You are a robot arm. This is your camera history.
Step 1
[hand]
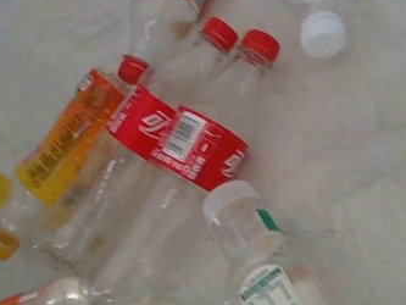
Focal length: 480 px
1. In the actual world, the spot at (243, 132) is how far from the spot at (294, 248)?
Around 4.0 in.
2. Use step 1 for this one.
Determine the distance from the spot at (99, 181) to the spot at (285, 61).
They're about 7.3 in apart.
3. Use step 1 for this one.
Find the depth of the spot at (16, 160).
The depth is 22.0 in.
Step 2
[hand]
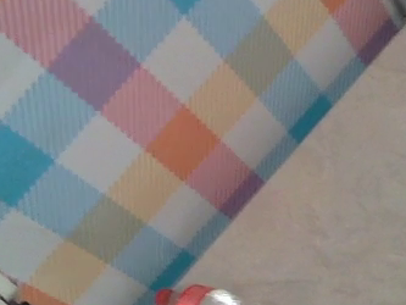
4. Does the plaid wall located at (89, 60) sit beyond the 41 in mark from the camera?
no
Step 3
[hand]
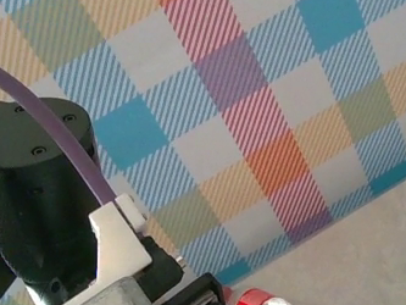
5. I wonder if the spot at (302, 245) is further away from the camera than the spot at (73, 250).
yes
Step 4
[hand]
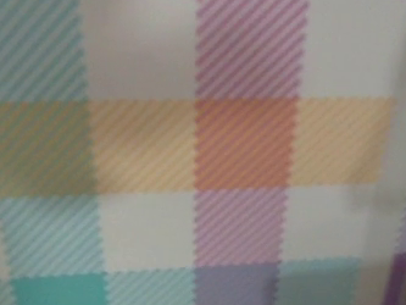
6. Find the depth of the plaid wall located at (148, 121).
Close to 16.0 in.
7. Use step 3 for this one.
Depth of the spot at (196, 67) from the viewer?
It's about 27.4 in away.
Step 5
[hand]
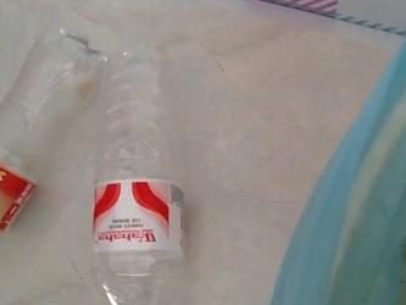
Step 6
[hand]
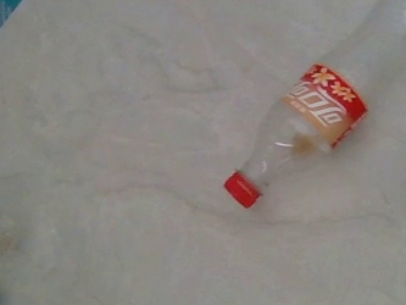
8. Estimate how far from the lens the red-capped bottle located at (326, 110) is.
Its depth is about 14.5 in.
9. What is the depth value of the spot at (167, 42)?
The spot at (167, 42) sits about 20.7 in away.
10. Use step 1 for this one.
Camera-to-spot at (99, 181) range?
About 16.3 in.
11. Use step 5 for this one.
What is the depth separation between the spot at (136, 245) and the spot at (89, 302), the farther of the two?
2.1 in more distance.
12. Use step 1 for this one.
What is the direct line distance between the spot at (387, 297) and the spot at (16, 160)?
approx 17.1 in
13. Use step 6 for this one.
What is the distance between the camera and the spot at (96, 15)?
Its depth is about 22.7 in.
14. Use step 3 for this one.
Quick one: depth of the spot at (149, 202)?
Estimated at 29.9 in.
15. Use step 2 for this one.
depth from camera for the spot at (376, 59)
Close to 29.3 in.
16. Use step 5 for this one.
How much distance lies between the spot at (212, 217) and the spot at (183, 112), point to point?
Around 3.7 in, point to point.
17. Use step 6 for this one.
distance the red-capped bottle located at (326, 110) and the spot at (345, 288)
About 5.6 in, straight-line.
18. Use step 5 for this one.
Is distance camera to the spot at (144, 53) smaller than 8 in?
no
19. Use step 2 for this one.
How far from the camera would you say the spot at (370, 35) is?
It's about 31.3 in away.
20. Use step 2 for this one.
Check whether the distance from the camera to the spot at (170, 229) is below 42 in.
yes
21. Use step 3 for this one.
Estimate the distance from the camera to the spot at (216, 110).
The camera is 28.6 in from the spot at (216, 110).
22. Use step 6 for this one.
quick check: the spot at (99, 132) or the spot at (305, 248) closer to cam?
The spot at (305, 248) sits closer.
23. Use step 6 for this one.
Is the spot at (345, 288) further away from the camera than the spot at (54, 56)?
no
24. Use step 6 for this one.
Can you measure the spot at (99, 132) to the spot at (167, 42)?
approx 4.8 in
